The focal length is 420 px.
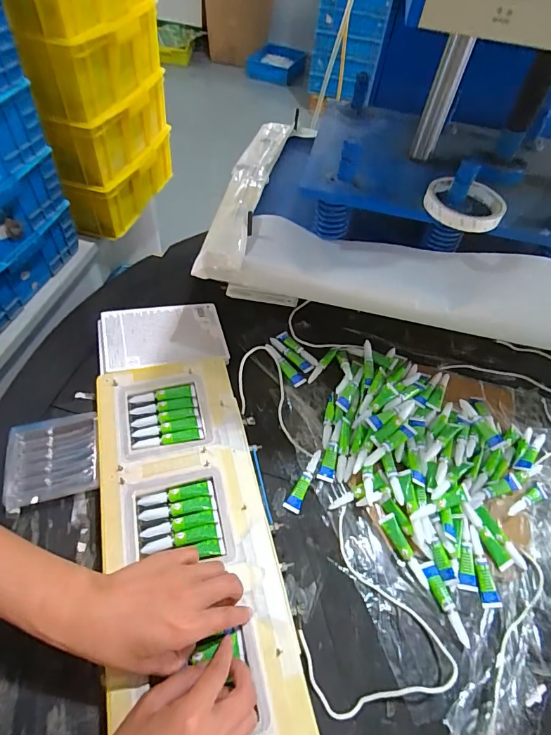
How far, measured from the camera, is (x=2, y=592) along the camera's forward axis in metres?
0.306

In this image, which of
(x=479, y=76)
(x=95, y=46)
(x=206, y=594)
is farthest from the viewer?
(x=95, y=46)

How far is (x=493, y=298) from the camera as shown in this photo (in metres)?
0.492

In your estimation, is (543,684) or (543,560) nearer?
(543,684)

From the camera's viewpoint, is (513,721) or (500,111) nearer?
(513,721)

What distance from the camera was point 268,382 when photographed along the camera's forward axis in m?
0.602

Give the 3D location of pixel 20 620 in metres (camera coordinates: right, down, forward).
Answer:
(-0.188, 0.187, 0.307)

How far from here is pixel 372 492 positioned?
497mm

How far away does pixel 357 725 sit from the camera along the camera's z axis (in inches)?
15.05

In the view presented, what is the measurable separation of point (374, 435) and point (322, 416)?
0.258 ft

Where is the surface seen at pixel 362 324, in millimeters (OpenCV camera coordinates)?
(146, -73, 697)

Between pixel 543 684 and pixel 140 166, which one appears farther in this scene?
pixel 140 166

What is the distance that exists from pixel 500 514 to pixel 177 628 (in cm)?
38.7

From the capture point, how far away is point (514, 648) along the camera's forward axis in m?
0.429

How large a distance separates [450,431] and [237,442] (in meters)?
0.276

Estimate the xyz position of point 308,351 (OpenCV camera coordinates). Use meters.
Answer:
(0.050, -0.024, 0.630)

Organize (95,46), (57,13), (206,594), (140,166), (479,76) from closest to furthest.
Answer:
(206,594), (479,76), (57,13), (95,46), (140,166)

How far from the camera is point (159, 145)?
1103 millimetres

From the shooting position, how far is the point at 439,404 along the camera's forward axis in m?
0.579

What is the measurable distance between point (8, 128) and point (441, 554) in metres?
0.956

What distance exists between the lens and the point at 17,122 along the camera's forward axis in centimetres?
74.8

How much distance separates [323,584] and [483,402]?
34.3 cm

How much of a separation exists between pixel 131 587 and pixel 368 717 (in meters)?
0.256
